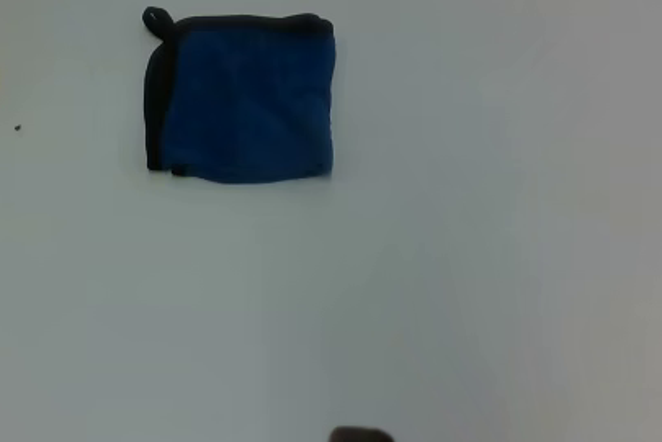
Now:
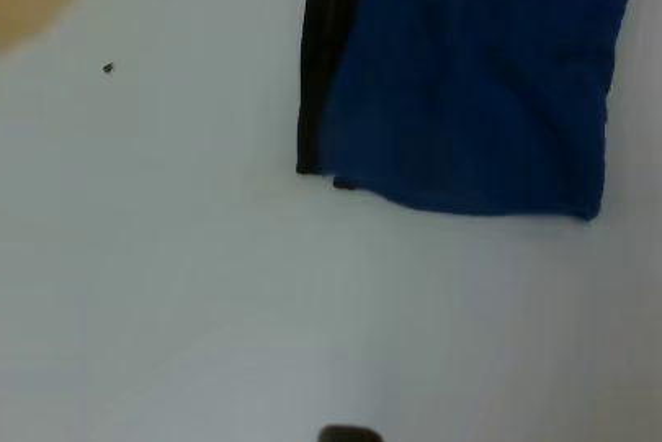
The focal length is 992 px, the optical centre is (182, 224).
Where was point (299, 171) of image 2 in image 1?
[149, 168]
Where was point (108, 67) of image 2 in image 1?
[17, 127]
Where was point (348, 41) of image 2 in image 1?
[172, 94]
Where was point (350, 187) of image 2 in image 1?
[183, 174]
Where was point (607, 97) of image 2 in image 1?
[329, 112]
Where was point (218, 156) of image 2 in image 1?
[95, 168]
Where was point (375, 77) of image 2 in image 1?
[190, 110]
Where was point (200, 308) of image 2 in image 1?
[90, 255]
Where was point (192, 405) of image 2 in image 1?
[89, 313]
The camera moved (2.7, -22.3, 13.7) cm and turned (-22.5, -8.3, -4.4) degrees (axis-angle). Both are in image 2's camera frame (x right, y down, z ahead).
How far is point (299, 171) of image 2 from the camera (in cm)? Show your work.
In image 1: (149, 168)
Lens distortion: small
With the camera's turn undone = (149, 168) rotated by (22.5, 8.3, 4.4) degrees = (321, -253)
Disparity in y = -253 - 171 = -424 px
Pixels from centre = -253 - 224 = -477 px
Depth = (focal length * move down - pixels from centre * move ahead) / disparity = (992 * (-22.3) - (-477) * 13.7) / (-424) = (-22121.6 - (-6534.9)) / (-424) = -15586.7 / (-424) = 36.8 cm
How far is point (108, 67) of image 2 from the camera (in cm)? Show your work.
In image 1: (17, 127)
Lens distortion: small
With the camera's turn undone = (17, 127) rotated by (22.5, 8.3, 4.4) degrees = (177, -310)
Disparity in y = -310 - 67 = -377 px
Pixels from centre = -310 - 224 = -534 px
Depth = (focal length * move down - pixels from centre * move ahead) / disparity = (992 * (-22.3) - (-534) * 13.7) / (-377) = (-22121.6 - (-7315.8)) / (-377) = -14805.8 / (-377) = 39.3 cm
